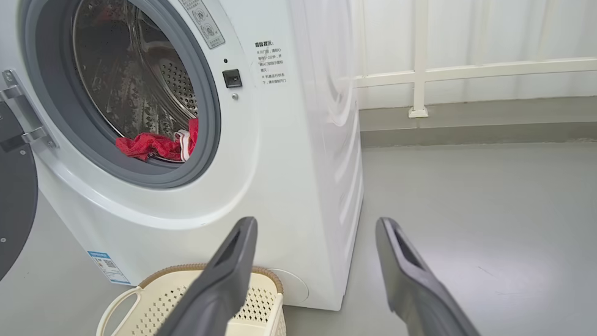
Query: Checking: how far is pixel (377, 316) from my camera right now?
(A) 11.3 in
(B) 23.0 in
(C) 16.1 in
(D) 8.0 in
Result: B
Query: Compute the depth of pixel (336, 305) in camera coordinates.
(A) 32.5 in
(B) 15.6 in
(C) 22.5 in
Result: C
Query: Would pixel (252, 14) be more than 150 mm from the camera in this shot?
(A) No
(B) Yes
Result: B
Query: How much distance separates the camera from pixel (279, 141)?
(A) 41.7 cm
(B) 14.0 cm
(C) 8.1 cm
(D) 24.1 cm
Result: A
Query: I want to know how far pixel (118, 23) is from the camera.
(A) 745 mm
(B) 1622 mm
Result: A
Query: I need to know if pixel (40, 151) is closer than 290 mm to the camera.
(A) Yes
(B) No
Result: B
